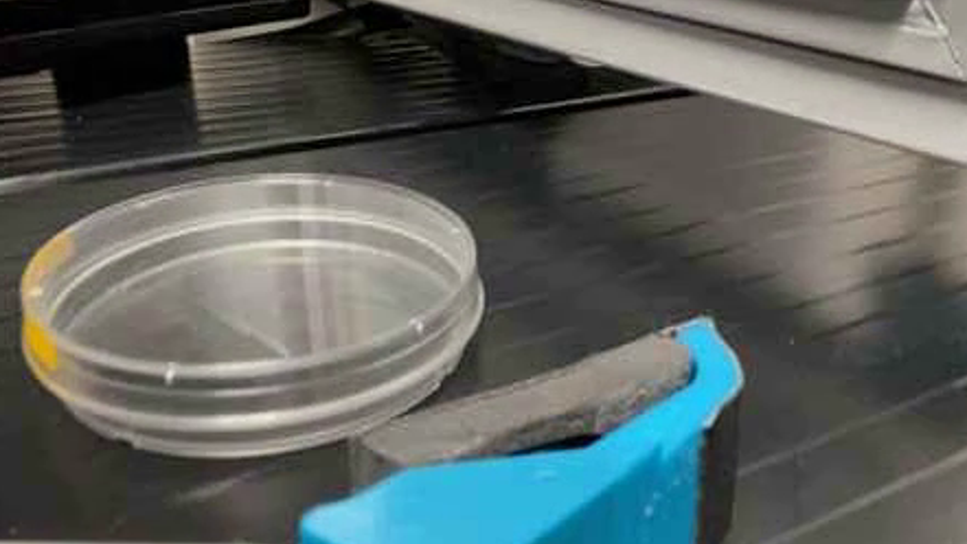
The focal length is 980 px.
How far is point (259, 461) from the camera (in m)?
0.186
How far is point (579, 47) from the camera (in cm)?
32.1
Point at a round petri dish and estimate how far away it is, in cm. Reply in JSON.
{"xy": [268, 314], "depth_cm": 23.0}
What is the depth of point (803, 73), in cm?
26.6
